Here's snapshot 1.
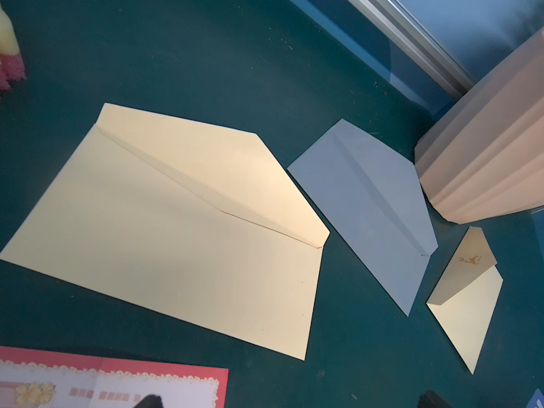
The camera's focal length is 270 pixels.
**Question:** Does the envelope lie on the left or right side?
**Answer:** Right.

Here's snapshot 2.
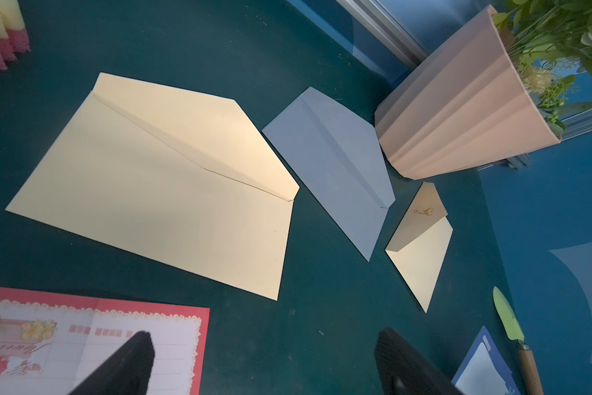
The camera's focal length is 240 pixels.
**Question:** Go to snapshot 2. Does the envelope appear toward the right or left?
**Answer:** Right.

